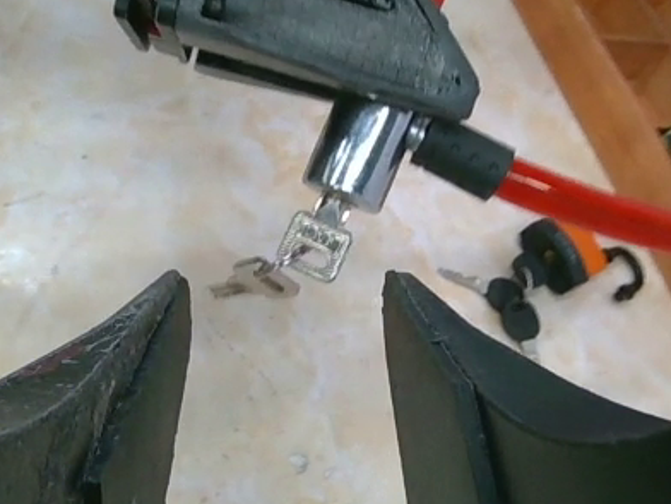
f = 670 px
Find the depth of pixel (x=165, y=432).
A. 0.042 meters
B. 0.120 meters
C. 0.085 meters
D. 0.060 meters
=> B. 0.120 meters
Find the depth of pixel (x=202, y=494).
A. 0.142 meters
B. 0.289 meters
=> B. 0.289 meters
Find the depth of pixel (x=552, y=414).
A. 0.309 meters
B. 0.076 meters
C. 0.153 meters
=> B. 0.076 meters
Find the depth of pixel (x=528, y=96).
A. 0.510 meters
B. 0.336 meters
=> A. 0.510 meters
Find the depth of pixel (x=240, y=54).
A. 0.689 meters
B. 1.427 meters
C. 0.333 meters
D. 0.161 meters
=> D. 0.161 meters
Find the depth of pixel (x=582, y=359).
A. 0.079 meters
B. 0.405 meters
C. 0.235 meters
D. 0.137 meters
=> B. 0.405 meters
